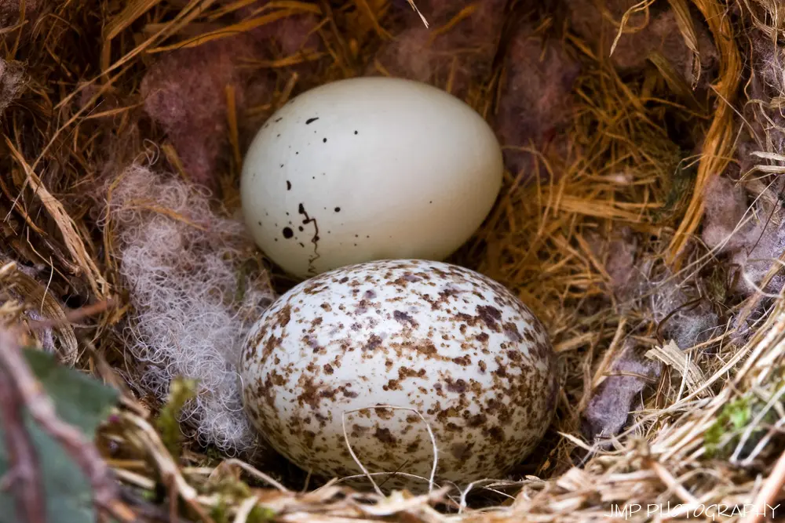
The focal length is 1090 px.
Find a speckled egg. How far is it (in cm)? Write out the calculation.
Location: (400, 368)
Edge pixels: (240, 365), (556, 379)
Size in pixels = √((556 - 240)² + (379 - 365)²) = 316 px
True size ≈ 2.2 cm
Distance from the camera = focal length · true size / size in pixels = 1090 · 2.2 / 316 = 7.6 cm
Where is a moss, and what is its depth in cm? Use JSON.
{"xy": [173, 412], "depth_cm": 6.2}
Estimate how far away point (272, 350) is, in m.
0.078
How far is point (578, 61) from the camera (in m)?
0.098
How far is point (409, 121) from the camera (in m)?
0.085
